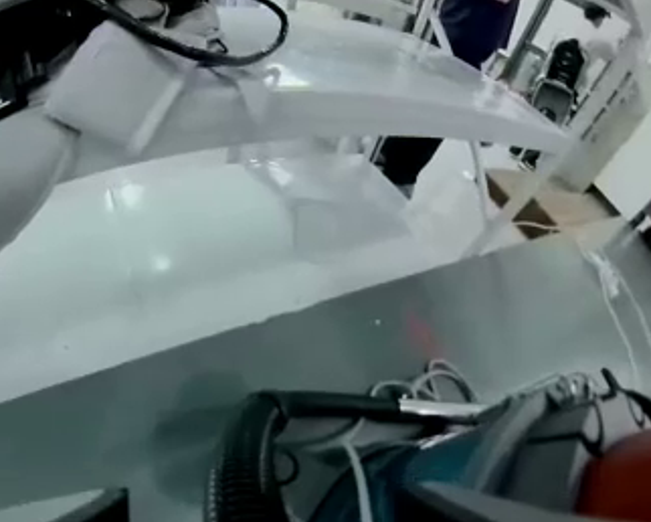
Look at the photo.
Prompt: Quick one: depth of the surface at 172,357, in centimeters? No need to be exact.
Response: 40 cm

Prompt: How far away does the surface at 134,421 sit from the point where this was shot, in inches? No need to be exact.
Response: 13 in

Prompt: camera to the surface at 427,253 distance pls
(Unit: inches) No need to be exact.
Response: 38 in

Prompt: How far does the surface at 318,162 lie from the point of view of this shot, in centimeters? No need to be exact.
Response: 112 cm

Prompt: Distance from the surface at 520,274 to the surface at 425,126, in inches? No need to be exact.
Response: 27 in

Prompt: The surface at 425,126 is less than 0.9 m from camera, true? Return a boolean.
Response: true

